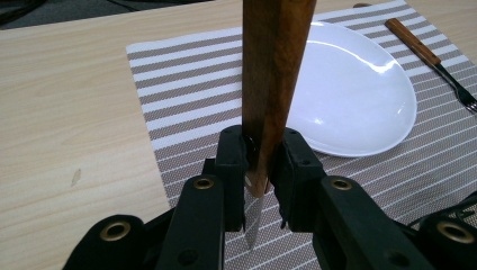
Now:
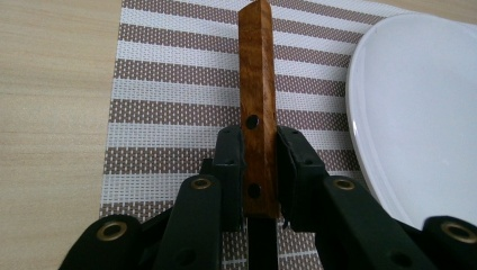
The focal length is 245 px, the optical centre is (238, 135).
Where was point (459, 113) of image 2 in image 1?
[316, 67]
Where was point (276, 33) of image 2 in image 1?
[208, 60]
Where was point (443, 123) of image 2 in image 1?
[306, 75]
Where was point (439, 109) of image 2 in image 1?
[303, 69]
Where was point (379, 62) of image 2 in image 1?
hidden
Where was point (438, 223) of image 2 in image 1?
on the gripper
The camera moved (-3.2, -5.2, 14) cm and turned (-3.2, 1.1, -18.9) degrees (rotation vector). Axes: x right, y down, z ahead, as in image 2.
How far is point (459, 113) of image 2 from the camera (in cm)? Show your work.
Same point in image 1: (316, 67)
Lens distortion: small
Without the rotation = (316, 67) rotated by (3.2, -1.1, 18.9) degrees = (332, 81)
Shift in x = 332 - 459 = -127 px
Pixels from centre = 332 - 238 = 94 px
Depth = (focal length * move right - pixels from centre * move ahead) / shift = (245 * (-3.2) - 94 * 14) / (-127) = (-784 - 1316) / (-127) = -2100 / (-127) = 16.5 cm
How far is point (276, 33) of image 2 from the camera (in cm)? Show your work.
Same point in image 1: (208, 60)
Lens distortion: small
Without the rotation = (208, 60) rotated by (3.2, -1.1, 18.9) degrees = (231, 38)
Shift in x = 231 - 276 = -45 px
Pixels from centre = 231 - 238 = -7 px
Depth = (focal length * move right - pixels from centre * move ahead) / shift = (245 * (-3.2) - (-7) * 14) / (-45) = (-784 - (-98)) / (-45) = -686 / (-45) = 15.2 cm
